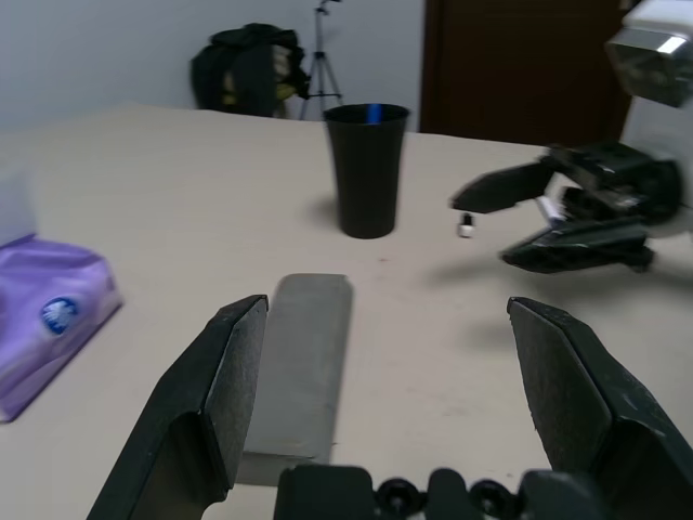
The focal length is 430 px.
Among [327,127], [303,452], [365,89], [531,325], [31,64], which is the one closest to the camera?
[531,325]

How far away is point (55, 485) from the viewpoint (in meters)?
0.217

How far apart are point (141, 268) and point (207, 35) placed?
1.787 metres

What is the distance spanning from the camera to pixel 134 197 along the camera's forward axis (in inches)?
21.41

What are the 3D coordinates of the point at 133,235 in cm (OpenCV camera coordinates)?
(-23.0, -2.5, 45.5)

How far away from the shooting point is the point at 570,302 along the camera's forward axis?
1.071ft

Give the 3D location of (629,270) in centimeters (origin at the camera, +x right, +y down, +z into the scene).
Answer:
(24.0, 1.0, 35.9)

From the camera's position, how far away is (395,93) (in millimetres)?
2173

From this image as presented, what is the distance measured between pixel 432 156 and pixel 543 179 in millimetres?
353

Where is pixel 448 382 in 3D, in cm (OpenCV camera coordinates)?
(6.3, 7.7, 26.5)

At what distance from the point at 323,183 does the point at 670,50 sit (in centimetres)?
39.7

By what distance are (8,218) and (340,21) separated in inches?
85.27

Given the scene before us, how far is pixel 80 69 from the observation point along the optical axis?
1427 millimetres

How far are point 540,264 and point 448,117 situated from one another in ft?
6.650

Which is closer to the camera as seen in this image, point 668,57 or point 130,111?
point 668,57

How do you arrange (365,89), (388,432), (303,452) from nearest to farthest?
(303,452), (388,432), (365,89)

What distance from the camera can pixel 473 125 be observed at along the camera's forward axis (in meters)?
2.061

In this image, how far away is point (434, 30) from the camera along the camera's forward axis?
1.924 m

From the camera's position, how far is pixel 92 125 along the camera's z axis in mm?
923

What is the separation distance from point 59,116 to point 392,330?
5.152 feet

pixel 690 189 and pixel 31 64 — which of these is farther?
pixel 31 64

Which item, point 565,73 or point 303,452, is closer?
point 303,452

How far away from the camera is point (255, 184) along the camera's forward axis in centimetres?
57.0
